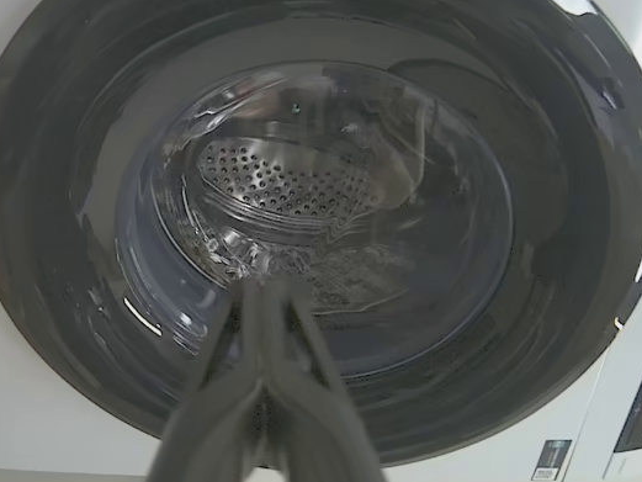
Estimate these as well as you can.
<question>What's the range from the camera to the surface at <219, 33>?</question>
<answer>approximately 13.9 inches</answer>
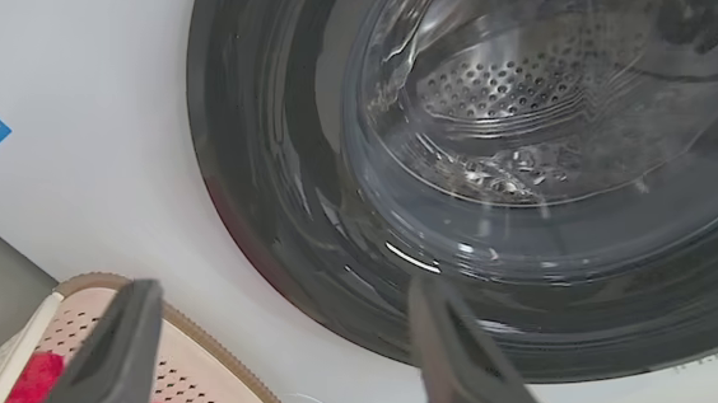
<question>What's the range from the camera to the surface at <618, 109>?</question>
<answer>approximately 18.4 inches</answer>
